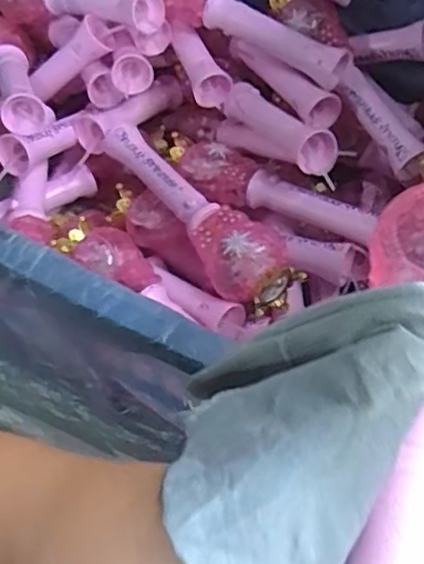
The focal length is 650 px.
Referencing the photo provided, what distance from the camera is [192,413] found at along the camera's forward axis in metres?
0.321

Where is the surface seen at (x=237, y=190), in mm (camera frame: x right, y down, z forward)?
(32, -112, 803)

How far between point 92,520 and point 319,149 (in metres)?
0.543

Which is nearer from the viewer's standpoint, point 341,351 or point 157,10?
point 341,351

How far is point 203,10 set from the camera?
806mm

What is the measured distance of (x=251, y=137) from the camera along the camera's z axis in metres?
0.839

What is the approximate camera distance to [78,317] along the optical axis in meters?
0.425

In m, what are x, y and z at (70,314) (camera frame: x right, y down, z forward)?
(-0.092, 0.021, 0.429)

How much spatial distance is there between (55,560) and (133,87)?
0.667 m

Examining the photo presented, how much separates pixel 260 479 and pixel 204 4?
696 mm

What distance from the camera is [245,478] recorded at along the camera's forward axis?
24.2 cm

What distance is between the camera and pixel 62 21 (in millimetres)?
905

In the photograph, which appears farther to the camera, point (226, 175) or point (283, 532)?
point (226, 175)

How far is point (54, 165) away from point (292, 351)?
654 millimetres

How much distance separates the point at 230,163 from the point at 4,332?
1.113ft

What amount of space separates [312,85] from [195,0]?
0.177 meters

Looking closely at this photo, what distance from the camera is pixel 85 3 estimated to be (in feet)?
2.849

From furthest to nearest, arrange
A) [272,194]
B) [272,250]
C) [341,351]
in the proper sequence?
1. [272,194]
2. [272,250]
3. [341,351]

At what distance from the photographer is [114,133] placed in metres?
0.816

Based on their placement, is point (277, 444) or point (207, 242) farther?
point (207, 242)

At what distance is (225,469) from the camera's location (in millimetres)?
250

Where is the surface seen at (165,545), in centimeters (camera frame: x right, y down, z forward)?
(-1.8, 10.0, 24.7)

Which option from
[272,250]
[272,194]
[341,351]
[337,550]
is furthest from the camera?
[272,194]
